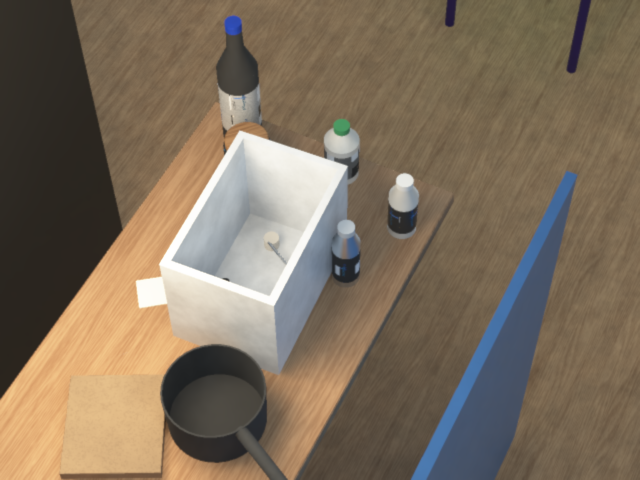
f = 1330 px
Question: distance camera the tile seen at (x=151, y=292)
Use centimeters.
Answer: 234 centimeters

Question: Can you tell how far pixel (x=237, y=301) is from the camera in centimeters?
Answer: 210 centimeters

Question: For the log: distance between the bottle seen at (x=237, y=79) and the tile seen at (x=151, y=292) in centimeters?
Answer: 41 centimeters

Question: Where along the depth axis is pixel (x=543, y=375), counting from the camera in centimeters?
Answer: 318 centimeters

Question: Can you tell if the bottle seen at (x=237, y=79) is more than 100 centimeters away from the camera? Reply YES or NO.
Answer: YES

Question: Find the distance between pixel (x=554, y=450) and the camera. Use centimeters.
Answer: 307 centimeters

